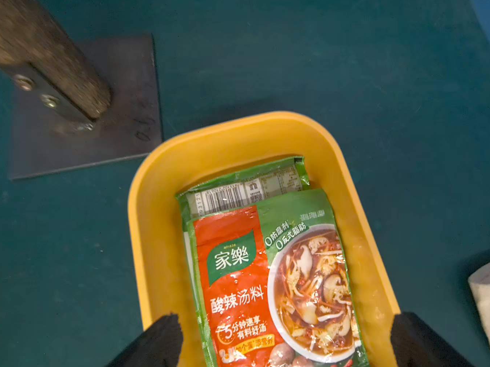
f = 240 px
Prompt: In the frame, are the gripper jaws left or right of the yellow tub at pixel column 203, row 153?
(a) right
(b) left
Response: a

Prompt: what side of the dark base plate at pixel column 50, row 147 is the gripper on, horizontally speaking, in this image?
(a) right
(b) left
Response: a

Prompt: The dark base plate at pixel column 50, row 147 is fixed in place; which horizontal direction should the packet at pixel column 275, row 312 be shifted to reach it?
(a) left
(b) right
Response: a

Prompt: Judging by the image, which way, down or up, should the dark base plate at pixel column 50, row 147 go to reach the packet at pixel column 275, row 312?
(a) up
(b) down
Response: b

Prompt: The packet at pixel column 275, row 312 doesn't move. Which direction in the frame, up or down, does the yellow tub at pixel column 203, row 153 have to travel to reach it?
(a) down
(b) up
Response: a

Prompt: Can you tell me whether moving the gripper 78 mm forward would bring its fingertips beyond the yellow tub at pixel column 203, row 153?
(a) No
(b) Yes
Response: a

